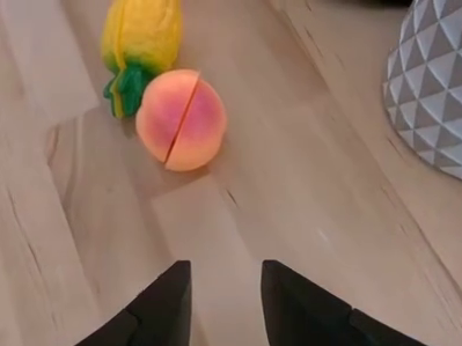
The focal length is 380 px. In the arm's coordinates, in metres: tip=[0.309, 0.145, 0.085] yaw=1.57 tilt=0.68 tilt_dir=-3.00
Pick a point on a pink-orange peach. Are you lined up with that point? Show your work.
Pink-orange peach: at (182, 117)
Where the gripper would land, going straight down: (239, 302)
Gap right in the image ≈ -0.026 m
Gap up in the image ≈ 0.091 m
Image right, in the arm's axes = (cos(yaw), sin(yaw)) = (cos(1.57), sin(1.57)) = (0.001, 1.000)
Image up, in the arm's axes = (-sin(yaw), cos(yaw)) = (-1.000, 0.001)
Move = gap right · image right + gap up · image up = -0.026 · (0.001, 1.000) + 0.091 · (-1.000, 0.001) = (-0.091, -0.026) m
New position = tip + move = (0.309, 0.145) + (-0.091, -0.026) = (0.218, 0.119) m
Distance to move = √((-0.091)² + (-0.026)²) = 0.095 m
Lined up (within 0.02 m)? 0.095 ≥ 0.02, so no
